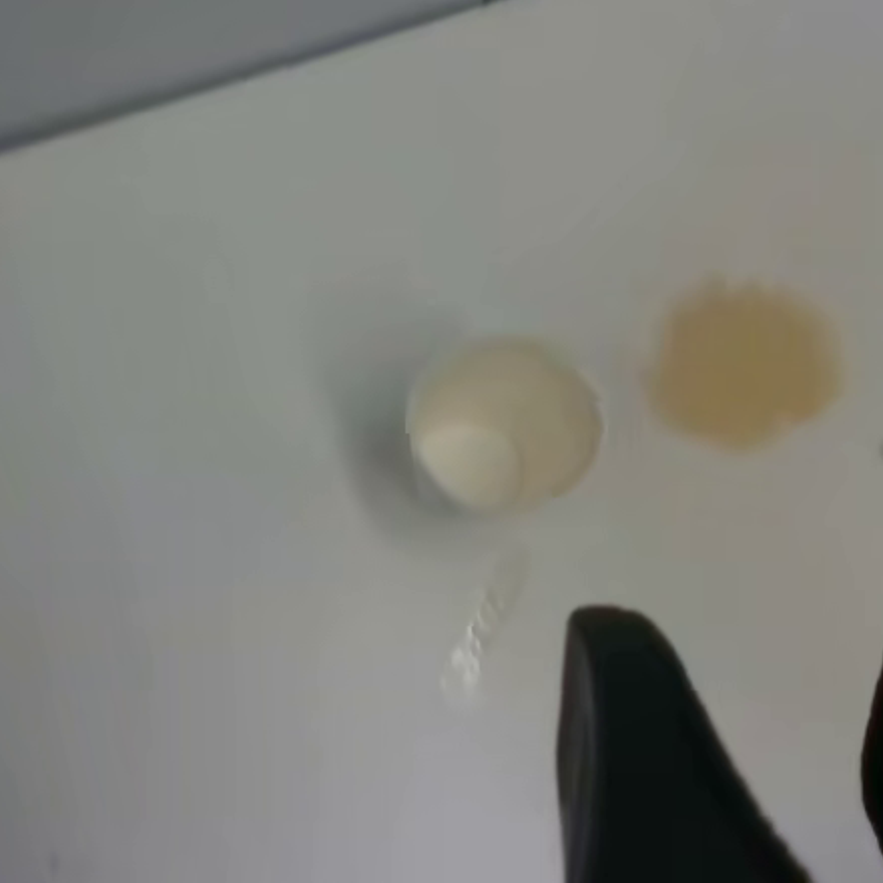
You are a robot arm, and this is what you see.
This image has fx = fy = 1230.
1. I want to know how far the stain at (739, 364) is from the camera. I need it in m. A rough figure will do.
I'd estimate 0.68 metres.
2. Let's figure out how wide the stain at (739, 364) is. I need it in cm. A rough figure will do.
Approximately 10 centimetres.
